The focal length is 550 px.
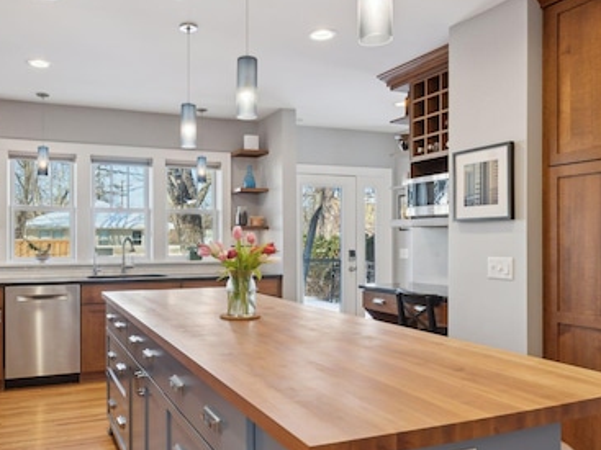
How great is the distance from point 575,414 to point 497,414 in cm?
23

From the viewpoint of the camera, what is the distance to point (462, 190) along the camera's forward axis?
11.7 feet

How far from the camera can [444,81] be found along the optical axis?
424 centimetres

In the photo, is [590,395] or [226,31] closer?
[590,395]

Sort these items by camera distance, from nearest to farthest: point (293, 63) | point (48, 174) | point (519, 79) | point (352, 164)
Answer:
point (519, 79), point (293, 63), point (48, 174), point (352, 164)

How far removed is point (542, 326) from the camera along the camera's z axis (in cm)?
319

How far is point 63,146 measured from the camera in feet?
17.6

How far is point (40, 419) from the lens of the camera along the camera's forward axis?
3762 mm

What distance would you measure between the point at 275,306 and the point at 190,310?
1.59ft

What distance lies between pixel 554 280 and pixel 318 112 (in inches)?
138

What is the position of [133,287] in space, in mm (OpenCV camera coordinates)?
(-1599, 593, 5066)

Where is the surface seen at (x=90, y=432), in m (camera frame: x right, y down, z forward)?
(-1.42, 1.41, 3.52)

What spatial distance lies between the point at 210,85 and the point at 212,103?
2.04 feet

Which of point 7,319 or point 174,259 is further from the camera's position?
point 174,259

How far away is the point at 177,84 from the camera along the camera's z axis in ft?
15.6

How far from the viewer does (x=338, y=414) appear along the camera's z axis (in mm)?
1114

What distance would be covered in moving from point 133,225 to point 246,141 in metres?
1.53

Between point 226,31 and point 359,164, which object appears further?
point 359,164

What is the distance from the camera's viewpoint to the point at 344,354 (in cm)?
173

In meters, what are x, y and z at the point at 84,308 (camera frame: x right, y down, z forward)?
(-1.99, 0.76, 4.81)

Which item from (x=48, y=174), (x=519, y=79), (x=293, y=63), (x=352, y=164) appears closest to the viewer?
(x=519, y=79)

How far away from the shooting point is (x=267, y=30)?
367 centimetres

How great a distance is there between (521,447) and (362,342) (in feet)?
2.44
